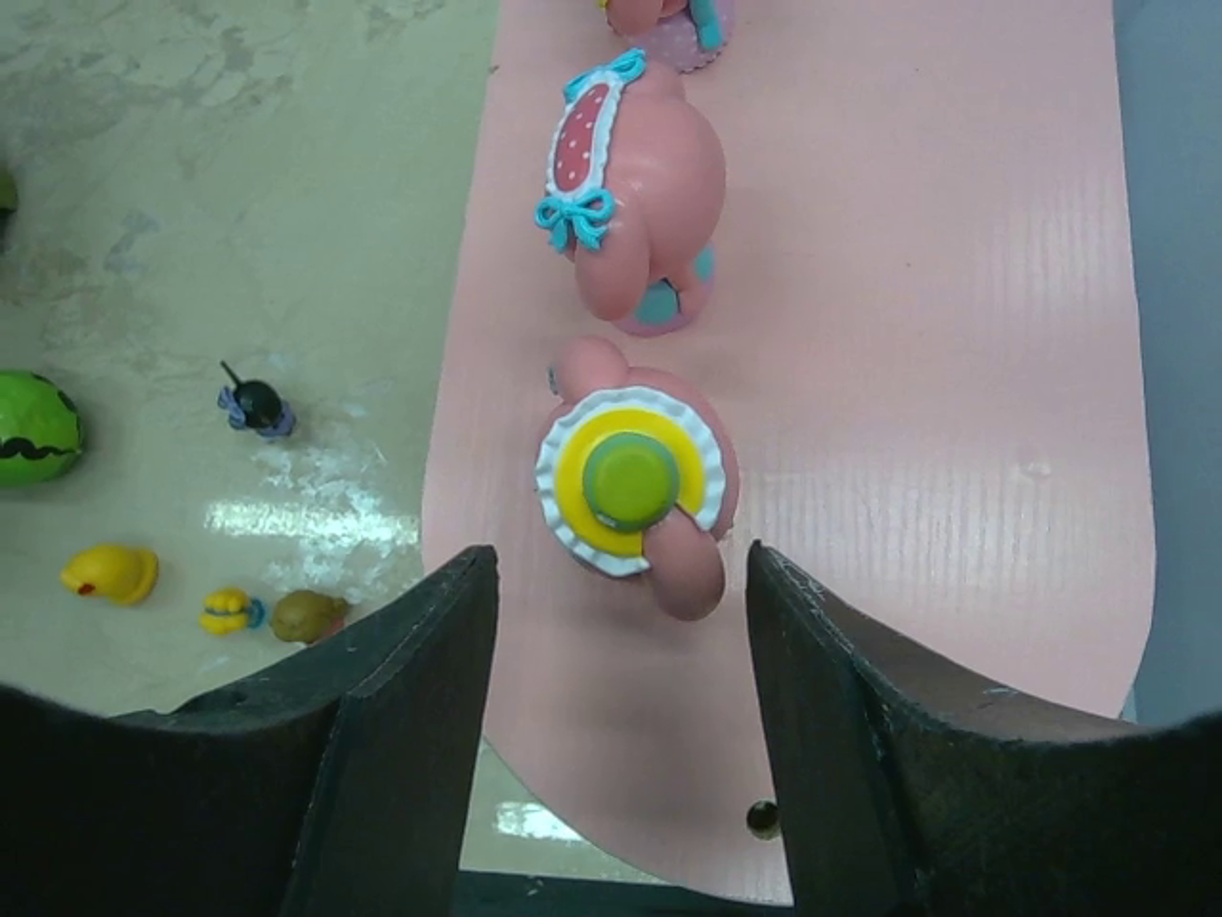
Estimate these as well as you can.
how wide would u say the larger yellow toy at (111, 572) is
(Unit: m) No need to be exact. Tell me briefly.
The span of the larger yellow toy at (111, 572) from edge to edge is 0.03 meters.

Estimate the camera's range to the larger yellow toy at (111, 572). (Unit: m) No need to be exact. Tell me briefly.
The estimated depth of the larger yellow toy at (111, 572) from the camera is 0.49 meters.

